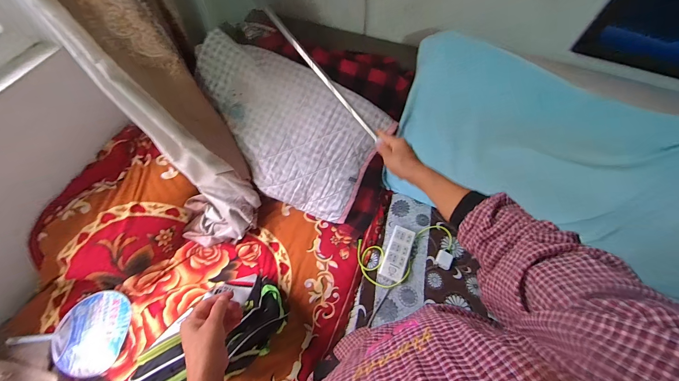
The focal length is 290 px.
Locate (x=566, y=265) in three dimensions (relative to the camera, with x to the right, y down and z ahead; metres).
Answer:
(0.214, 0.071, 0.275)

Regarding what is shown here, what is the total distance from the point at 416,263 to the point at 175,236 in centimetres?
82.2

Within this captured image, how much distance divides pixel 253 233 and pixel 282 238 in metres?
0.10

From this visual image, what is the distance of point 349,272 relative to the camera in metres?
0.97

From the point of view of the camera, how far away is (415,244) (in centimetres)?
102.5

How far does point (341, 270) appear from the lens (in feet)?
3.19

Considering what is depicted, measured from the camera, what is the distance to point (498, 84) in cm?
95.8

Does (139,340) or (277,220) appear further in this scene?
(277,220)

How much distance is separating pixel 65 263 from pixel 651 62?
1.93 meters

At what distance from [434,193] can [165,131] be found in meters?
0.71

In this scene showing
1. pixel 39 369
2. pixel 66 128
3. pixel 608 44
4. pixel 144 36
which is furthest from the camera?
pixel 608 44

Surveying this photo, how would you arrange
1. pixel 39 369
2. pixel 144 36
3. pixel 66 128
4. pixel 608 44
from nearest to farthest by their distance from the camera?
pixel 144 36
pixel 39 369
pixel 66 128
pixel 608 44

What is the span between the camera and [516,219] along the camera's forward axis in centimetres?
38.8

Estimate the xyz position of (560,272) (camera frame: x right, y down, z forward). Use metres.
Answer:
(0.204, 0.076, 0.269)

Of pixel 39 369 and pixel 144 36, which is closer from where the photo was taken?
pixel 144 36

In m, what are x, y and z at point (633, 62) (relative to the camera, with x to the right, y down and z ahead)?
(1.014, -0.442, 1.005)

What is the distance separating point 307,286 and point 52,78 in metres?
0.99

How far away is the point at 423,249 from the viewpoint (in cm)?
101.5

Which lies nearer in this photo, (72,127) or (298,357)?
(298,357)

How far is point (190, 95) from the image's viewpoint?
31.06 inches

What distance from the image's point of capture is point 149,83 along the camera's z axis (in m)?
0.70

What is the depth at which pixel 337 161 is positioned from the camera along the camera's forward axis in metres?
0.98

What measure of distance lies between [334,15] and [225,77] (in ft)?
1.47
